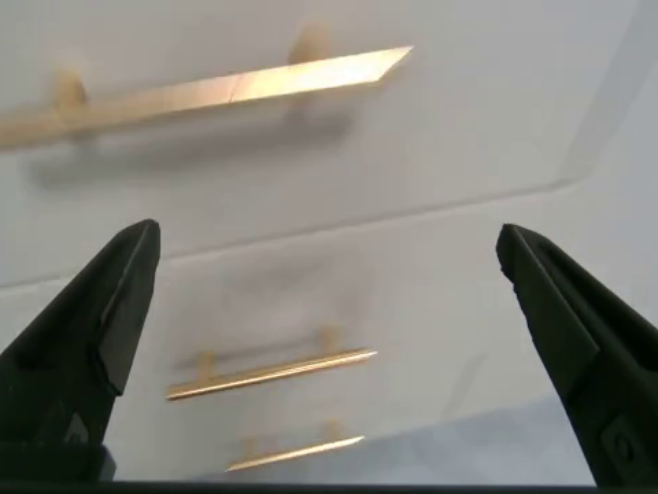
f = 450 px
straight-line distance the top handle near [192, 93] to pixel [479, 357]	42 centimetres
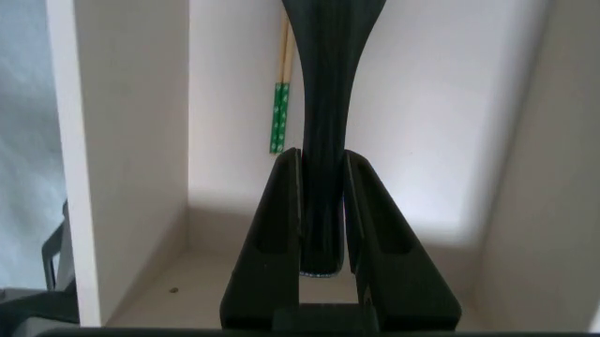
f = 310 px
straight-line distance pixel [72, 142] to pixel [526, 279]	35 centimetres
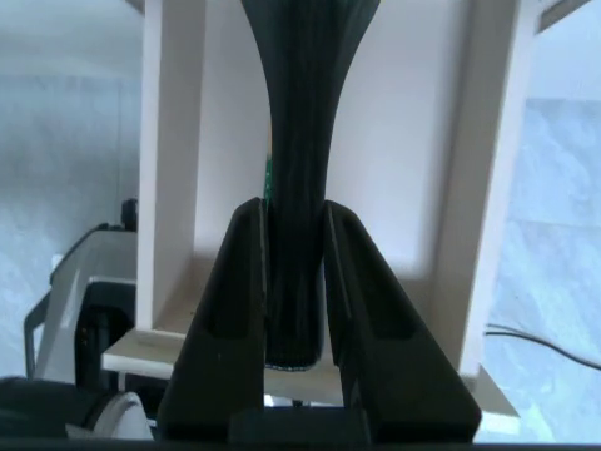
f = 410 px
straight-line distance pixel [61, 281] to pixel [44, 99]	50 centimetres
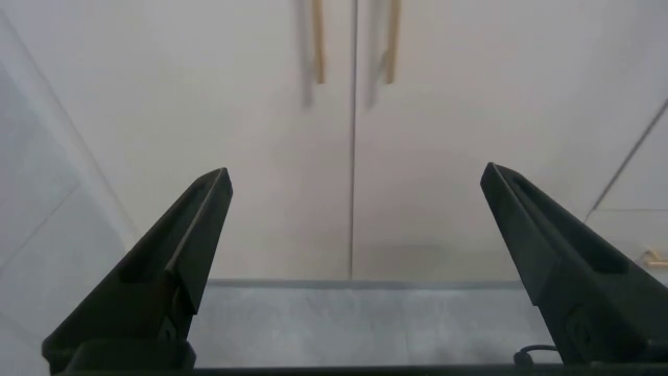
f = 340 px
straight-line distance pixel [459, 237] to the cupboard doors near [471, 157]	19 centimetres
